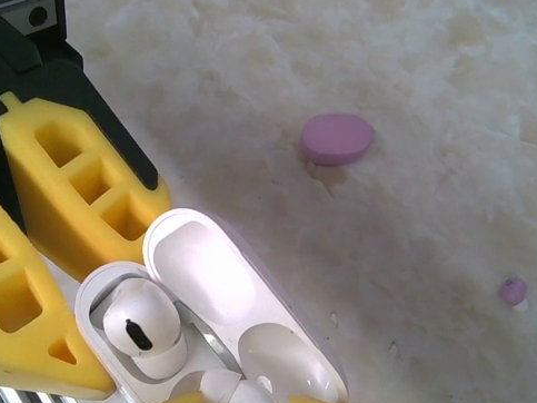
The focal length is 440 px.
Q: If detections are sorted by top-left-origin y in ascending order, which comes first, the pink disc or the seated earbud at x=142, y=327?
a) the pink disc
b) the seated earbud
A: a)
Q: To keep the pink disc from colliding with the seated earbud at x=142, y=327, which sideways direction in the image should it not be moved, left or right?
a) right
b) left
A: b)
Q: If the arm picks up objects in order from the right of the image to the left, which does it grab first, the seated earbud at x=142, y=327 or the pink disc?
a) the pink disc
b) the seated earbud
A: a)
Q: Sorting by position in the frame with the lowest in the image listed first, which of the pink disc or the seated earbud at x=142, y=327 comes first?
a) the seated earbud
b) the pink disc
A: a)
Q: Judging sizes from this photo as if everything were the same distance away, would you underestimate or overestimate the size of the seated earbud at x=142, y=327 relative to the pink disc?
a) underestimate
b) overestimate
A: b)
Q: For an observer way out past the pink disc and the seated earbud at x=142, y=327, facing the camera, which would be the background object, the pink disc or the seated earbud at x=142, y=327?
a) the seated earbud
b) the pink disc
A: a)
